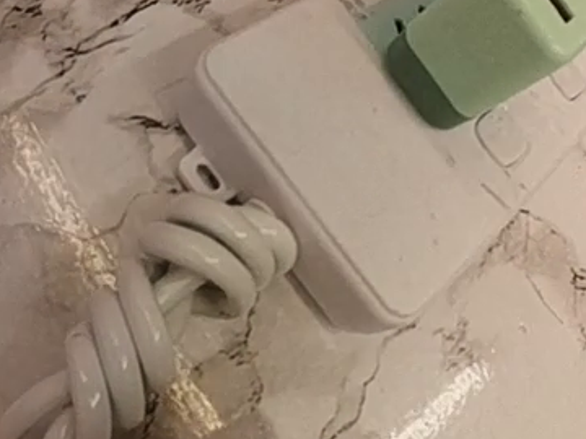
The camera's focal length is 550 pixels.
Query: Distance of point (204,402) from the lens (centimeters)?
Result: 13
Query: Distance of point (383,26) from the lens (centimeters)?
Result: 14
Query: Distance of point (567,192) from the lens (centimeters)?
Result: 18
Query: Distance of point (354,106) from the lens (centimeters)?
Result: 13
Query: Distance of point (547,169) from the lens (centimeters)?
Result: 14
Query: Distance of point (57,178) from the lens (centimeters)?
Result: 13
